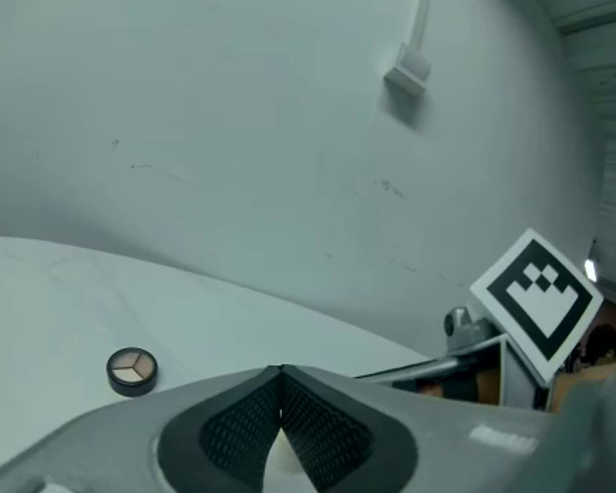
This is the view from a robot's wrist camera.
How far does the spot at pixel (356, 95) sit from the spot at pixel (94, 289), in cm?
58.9 centimeters.
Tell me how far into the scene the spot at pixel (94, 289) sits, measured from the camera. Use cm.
22.2 centimeters.
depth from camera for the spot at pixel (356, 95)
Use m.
0.401 meters.
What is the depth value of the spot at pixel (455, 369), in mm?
94 millimeters.
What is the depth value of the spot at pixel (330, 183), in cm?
43.4 centimeters.
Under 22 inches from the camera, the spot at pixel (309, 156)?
Yep.
